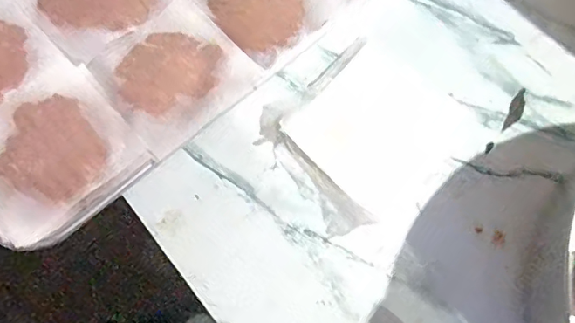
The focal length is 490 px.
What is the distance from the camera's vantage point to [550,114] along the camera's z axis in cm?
41.8

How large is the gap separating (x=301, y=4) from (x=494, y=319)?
0.29 metres

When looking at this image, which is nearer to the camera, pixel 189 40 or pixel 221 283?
pixel 221 283

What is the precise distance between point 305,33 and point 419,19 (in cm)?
11.4

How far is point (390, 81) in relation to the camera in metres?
0.42

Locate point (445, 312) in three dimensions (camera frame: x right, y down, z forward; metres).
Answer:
(0.118, 0.113, 0.363)

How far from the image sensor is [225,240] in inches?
14.90

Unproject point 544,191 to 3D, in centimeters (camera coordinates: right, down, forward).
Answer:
(20.7, 2.4, 39.1)

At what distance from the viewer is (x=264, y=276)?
37.1 cm

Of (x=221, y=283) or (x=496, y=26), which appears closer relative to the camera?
(x=221, y=283)

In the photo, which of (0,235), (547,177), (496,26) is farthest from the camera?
(496,26)

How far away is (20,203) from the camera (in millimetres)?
359

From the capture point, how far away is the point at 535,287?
364 mm

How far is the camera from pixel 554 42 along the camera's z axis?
445mm

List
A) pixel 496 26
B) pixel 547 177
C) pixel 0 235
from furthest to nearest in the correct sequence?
pixel 496 26, pixel 547 177, pixel 0 235

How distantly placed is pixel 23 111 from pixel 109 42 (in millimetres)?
87

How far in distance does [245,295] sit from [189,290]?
41 mm

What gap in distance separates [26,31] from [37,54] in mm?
23

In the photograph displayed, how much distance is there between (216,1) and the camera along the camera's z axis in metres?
0.42

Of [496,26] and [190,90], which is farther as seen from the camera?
[496,26]

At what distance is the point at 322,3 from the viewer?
416 millimetres

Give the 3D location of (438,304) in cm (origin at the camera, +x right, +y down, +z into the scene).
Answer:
(11.3, 10.7, 36.5)

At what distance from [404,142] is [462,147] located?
4.9 centimetres
